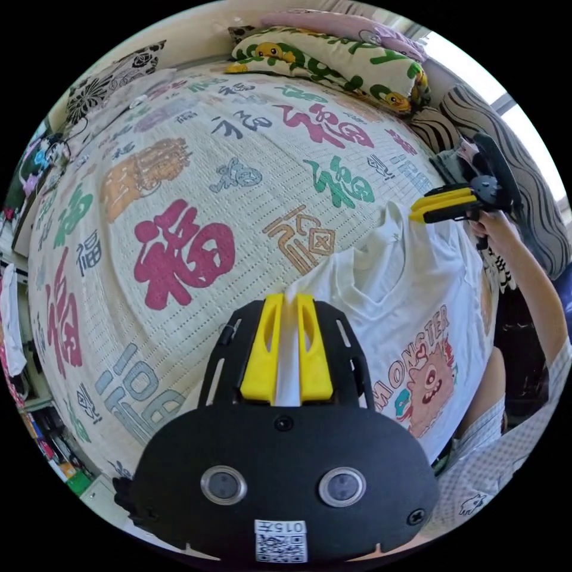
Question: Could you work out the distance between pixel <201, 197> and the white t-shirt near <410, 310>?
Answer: 14.5 in

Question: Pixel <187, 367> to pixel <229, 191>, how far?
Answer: 9.4 in

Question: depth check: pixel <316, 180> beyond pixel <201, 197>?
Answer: Yep

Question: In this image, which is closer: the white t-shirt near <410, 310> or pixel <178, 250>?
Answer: Pixel <178, 250>

